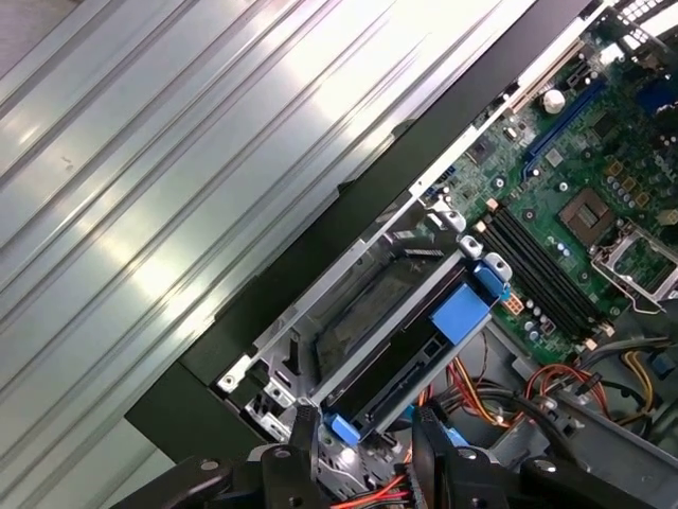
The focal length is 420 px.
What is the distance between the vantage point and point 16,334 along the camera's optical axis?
1.131 feet

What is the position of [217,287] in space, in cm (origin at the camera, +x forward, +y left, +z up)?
(36.0, 10.4, -2.4)

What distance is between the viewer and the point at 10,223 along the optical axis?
1.115ft

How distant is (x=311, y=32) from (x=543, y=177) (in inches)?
9.34

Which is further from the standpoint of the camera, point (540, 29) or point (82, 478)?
point (82, 478)

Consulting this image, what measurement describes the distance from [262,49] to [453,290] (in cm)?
26.9

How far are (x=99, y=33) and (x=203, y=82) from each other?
0.091m

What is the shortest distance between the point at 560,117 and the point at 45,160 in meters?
0.437

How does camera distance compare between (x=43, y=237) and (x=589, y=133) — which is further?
(x=589, y=133)

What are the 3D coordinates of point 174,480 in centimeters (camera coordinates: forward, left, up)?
(9.2, 3.7, -4.9)

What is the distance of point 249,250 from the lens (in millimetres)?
362

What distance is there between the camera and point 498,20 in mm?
376

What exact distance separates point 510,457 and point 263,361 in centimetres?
23.5

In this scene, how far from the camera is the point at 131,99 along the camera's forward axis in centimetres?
34.6

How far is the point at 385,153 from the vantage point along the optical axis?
19.2 centimetres

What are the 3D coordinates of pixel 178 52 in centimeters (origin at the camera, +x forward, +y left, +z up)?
(34.7, 13.4, 17.4)

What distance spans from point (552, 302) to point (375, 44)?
272 millimetres

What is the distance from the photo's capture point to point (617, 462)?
0.892 ft

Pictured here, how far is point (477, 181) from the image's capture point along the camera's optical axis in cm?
35.8

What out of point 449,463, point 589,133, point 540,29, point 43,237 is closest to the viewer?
point 449,463

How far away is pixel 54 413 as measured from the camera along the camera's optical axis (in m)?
0.350

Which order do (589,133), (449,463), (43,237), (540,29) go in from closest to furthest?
(449,463), (540,29), (43,237), (589,133)
